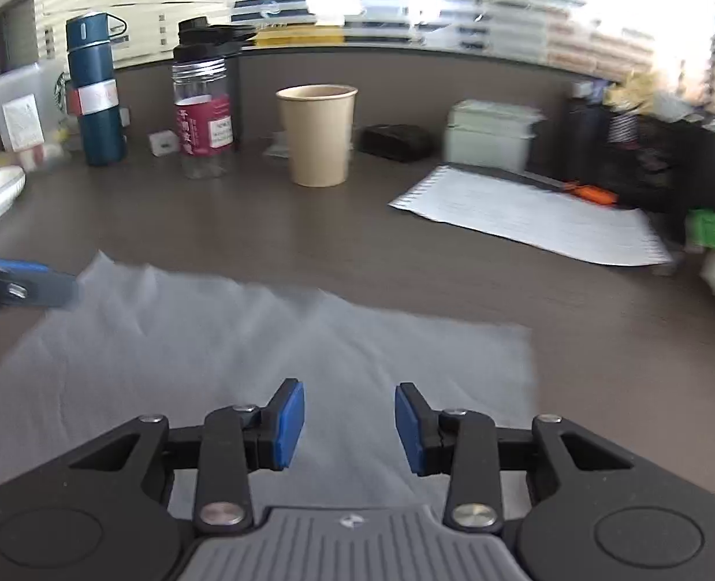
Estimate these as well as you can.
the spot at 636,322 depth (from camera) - 244 millimetres
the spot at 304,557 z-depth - 46 millimetres
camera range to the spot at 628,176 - 397 millimetres
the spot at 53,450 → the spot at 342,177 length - 359 millimetres
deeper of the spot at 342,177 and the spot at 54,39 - the spot at 54,39
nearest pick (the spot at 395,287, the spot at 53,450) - the spot at 53,450
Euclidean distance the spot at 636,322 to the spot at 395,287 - 168 millimetres
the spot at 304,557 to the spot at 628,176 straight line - 494 millimetres
